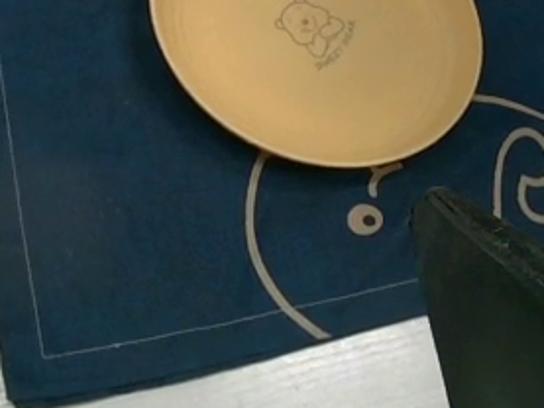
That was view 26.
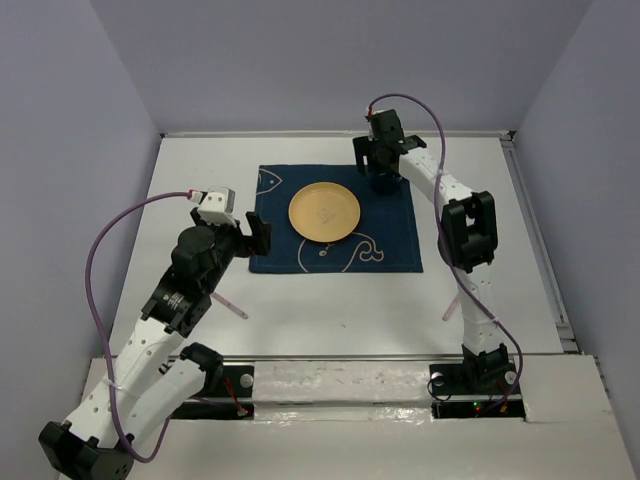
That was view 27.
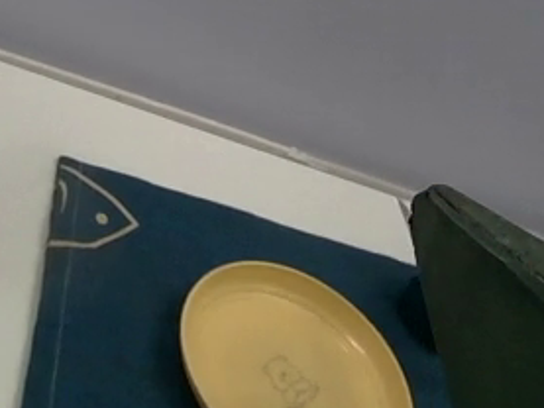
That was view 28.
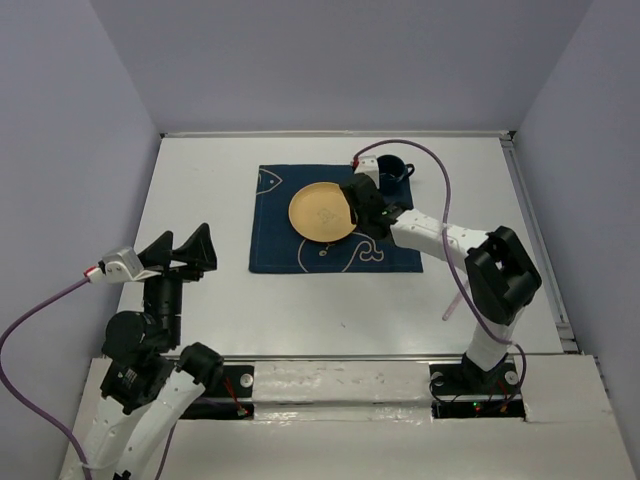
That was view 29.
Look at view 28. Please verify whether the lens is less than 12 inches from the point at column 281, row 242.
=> no
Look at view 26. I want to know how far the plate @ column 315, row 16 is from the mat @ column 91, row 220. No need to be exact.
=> Measured in 3D, the distance from the plate @ column 315, row 16 to the mat @ column 91, row 220 is 7 inches.
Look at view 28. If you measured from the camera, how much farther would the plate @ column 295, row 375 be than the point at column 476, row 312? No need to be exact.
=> Taking the point at column 476, row 312 as the reference, the plate @ column 295, row 375 is farther away by 20 inches.
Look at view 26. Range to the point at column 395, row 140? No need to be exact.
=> The depth of the point at column 395, row 140 is 17 inches.
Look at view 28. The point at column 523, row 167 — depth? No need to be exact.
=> Measured from the camera, the point at column 523, row 167 is 38 inches away.
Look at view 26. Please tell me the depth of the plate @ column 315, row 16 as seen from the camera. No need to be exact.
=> The plate @ column 315, row 16 appears at a camera distance of 18 inches.
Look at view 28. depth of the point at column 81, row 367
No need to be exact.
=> The z-distance from the camera to the point at column 81, row 367 is 21 inches.
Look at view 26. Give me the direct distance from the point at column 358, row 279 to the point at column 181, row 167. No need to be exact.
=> As the crow flies, the point at column 358, row 279 to the point at column 181, row 167 is 4 inches.
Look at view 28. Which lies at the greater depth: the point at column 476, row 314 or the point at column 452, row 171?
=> Comparing the point at column 476, row 314 with the point at column 452, row 171, the object at greater depth is the point at column 452, row 171.
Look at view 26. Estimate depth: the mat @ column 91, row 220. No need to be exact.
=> The distance between the lens and the mat @ column 91, row 220 is 15 inches.
